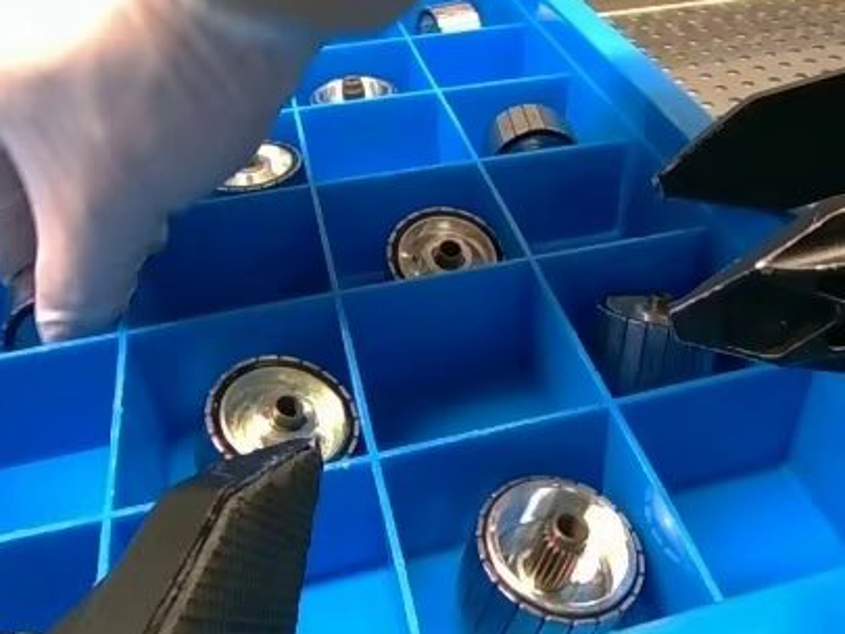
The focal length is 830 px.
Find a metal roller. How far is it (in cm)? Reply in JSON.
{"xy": [556, 562], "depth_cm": 16.1}
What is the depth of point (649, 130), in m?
0.249
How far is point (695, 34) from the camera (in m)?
0.443
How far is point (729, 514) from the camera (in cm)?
19.6
